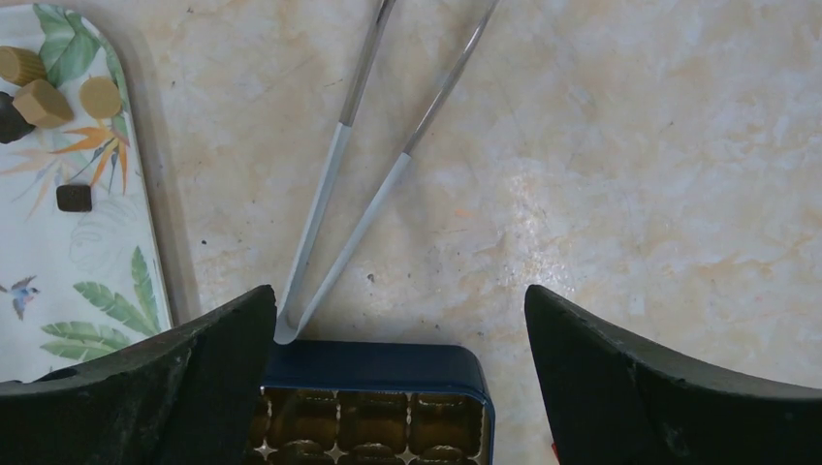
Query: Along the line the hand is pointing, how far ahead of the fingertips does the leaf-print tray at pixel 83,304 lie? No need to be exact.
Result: 7 centimeters or so.
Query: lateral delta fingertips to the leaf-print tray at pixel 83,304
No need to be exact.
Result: Close to 22 centimeters left.
